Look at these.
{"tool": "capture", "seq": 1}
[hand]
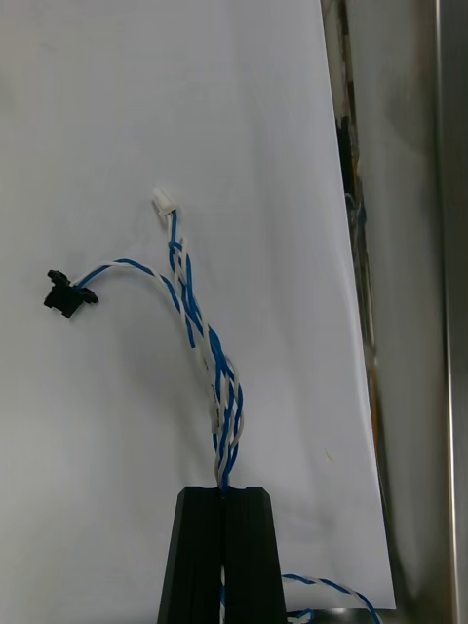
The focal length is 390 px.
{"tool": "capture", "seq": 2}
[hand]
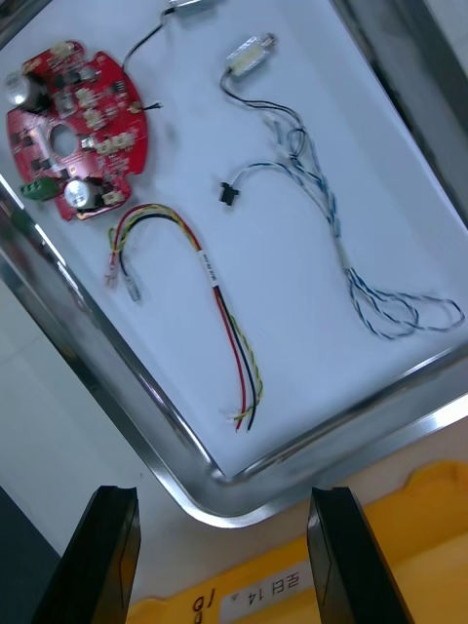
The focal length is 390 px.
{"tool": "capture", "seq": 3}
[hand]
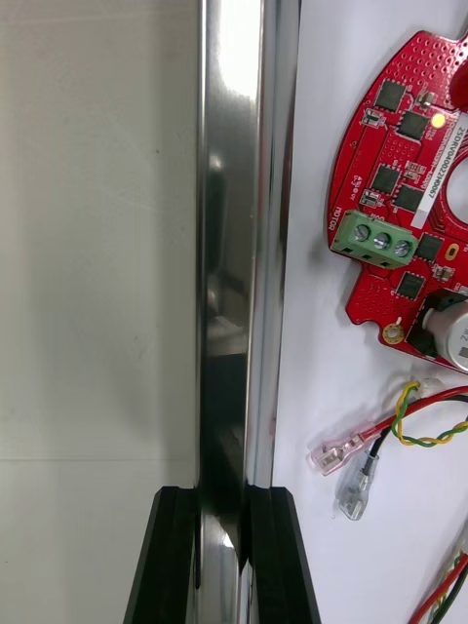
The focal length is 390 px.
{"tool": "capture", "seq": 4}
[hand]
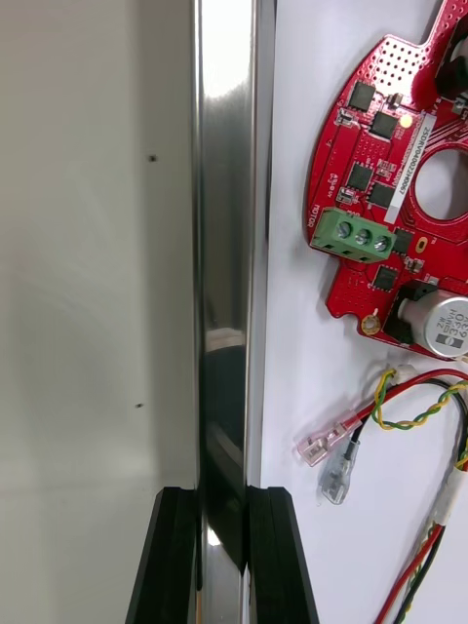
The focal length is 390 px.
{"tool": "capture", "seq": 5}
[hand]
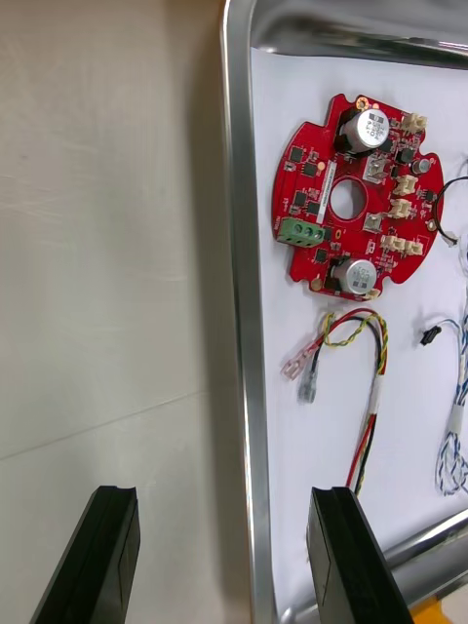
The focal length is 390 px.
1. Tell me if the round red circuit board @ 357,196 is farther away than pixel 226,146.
yes
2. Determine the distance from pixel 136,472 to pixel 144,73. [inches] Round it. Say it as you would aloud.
seven inches
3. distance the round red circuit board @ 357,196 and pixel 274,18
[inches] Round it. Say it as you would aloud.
three inches
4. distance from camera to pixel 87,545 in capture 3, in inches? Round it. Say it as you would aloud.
five inches
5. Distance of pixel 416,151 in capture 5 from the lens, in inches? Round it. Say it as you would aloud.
seven inches
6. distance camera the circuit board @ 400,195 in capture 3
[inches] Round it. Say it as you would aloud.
four inches
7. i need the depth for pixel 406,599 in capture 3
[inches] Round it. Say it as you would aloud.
six inches
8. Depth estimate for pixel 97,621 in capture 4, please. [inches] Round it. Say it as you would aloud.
seven inches
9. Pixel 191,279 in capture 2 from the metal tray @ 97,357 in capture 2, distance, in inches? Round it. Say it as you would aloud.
three inches
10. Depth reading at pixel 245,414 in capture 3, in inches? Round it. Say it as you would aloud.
three inches
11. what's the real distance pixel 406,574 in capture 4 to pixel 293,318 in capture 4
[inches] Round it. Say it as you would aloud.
six inches
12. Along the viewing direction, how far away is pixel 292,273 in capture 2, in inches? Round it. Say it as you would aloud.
nine inches
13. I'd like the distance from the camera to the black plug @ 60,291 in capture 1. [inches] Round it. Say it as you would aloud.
five inches
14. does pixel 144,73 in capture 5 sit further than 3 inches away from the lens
yes
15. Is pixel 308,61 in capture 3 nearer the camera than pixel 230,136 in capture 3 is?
no
